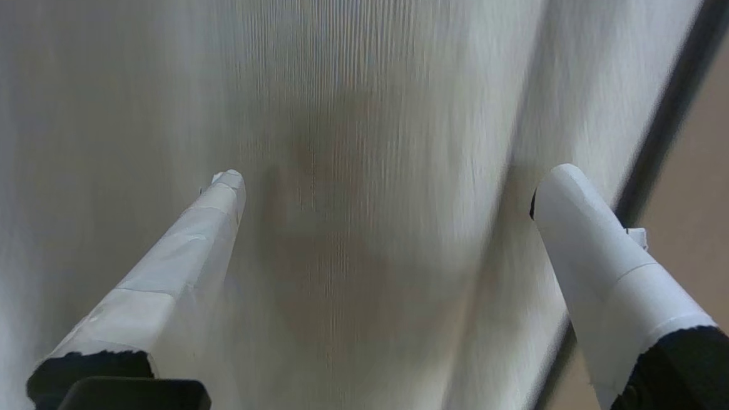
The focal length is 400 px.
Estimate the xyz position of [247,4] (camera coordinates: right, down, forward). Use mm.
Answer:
(-38, -65, 130)

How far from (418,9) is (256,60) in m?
0.06

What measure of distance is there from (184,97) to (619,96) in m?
0.15

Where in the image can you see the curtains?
(343, 106)

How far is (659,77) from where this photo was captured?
12.9 centimetres

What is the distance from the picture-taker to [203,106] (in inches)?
5.60

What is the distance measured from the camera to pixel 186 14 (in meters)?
0.13

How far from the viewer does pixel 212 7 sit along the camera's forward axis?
0.427 feet

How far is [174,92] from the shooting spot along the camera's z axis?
0.461ft

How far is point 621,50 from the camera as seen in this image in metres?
0.12

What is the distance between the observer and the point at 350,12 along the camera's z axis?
0.13 metres

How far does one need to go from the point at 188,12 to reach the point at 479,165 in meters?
0.11

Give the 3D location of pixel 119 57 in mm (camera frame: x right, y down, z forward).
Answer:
(-83, -50, 135)

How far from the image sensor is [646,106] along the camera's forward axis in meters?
0.13

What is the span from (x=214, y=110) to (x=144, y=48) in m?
0.03
